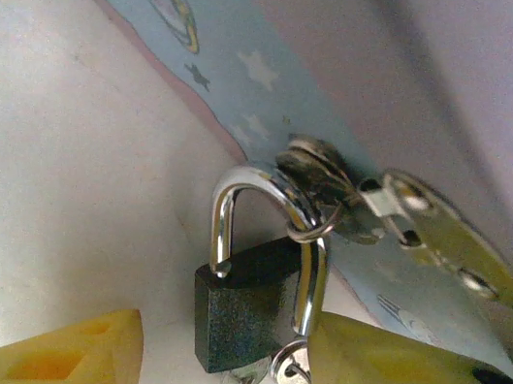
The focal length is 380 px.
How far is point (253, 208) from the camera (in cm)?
10.4
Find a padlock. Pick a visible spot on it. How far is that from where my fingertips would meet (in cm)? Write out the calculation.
Where the fingertips would meet: pixel (227, 329), depth ≈ 9.4 cm
Padlock: pixel (244, 308), depth ≈ 8.8 cm
Ahead = object depth − fingertip depth = 8.8 − 9.4 = -0.6 cm
Right of the fingertips ≈ 0.4 cm
Down from the fingertips ≈ -0.7 cm
Total distance = √(ahead² + right² + down²) = √((-0.6)² + 0.4² + (-0.7)²) = 1.0 cm
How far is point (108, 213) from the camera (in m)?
0.092
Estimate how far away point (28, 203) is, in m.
0.086
